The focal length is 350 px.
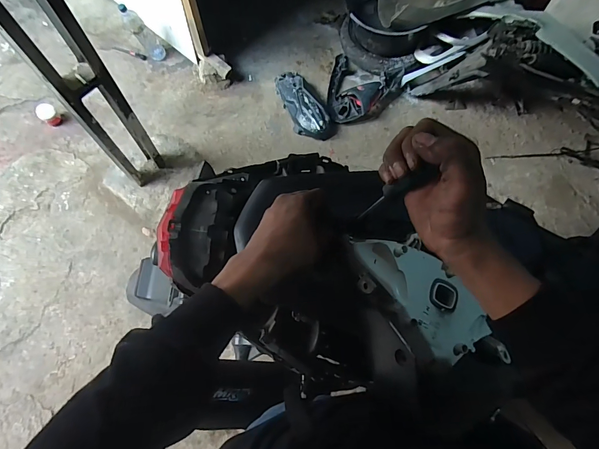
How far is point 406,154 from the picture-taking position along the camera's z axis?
0.950 ft

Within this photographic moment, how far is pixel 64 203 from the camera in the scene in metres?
1.52

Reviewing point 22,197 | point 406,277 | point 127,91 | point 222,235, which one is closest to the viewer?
point 406,277

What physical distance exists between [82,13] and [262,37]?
0.95 meters

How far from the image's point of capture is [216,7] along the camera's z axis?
1681mm

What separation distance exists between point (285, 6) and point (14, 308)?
1821 mm

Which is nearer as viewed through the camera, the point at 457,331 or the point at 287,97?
the point at 457,331

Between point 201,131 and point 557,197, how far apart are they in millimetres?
1638

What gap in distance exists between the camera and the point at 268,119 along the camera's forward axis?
1.68 meters

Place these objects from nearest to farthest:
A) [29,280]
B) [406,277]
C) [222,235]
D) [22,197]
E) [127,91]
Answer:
[406,277] < [222,235] < [29,280] < [22,197] < [127,91]

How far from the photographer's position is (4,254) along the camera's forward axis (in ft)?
4.66

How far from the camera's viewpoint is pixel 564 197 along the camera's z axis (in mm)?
1522

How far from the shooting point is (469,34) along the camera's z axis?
1.54 meters

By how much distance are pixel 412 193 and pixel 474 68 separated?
1.36 m

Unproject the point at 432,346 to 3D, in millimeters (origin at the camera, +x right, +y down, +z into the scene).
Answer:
(154, 140, 400)

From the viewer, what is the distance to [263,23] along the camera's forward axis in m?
1.81

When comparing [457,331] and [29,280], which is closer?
[457,331]

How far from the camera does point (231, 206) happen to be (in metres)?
0.51

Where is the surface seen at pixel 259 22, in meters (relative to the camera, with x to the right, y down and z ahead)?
(-0.204, -1.036, 1.799)

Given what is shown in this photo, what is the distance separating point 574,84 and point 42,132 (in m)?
2.25

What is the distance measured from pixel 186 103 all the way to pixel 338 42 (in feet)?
2.72

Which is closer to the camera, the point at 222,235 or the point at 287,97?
the point at 222,235

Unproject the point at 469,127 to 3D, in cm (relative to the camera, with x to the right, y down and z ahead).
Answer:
(80.3, -45.6, 163.0)
